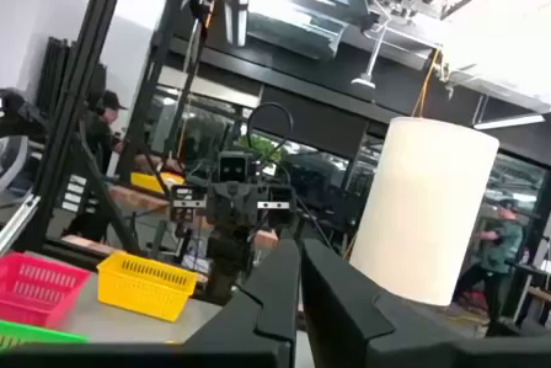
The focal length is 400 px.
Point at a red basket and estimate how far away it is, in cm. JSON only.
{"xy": [21, 289], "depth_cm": 55.1}
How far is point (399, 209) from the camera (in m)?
0.569
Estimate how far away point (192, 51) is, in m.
3.227
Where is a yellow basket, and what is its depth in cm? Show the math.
Position in the image: (146, 287)
Opposite edges: (99, 273), (187, 297)
Apparent span = √((187 - 99)² + (297 - 273)²) = 91 px
Actual span ≈ 13.9 cm
Depth = focal length × actual span / apparent span = 400 × 13.9 / 91 = 61.1 cm
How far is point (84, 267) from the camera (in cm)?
73.9
